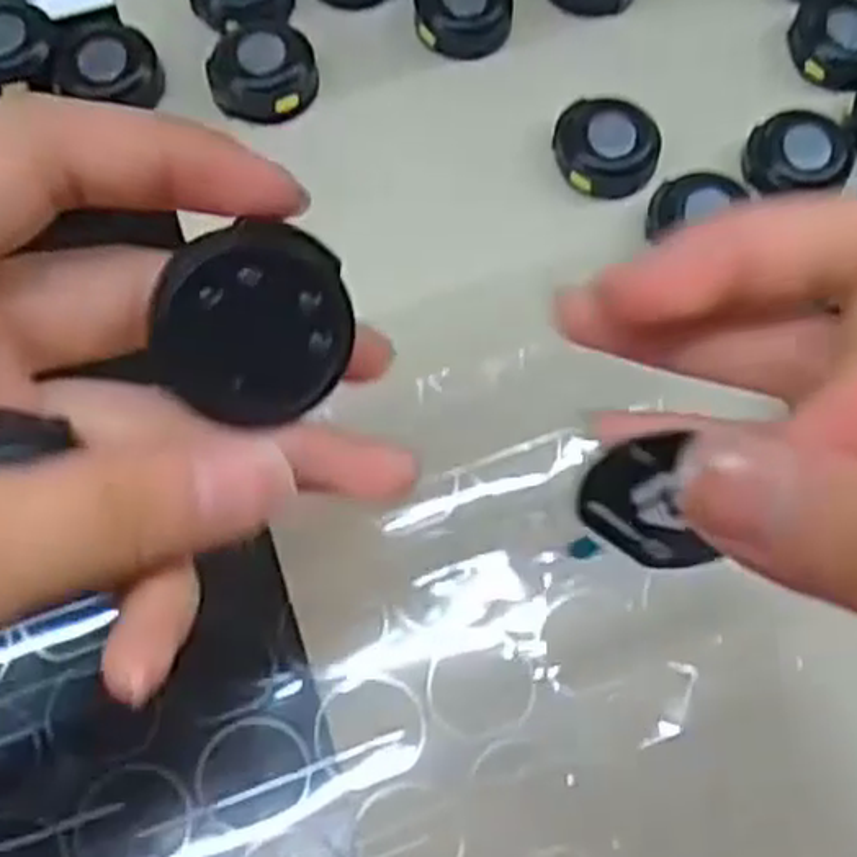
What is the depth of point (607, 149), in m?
0.31
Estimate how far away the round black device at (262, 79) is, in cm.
32.0
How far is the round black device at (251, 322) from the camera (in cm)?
16.8
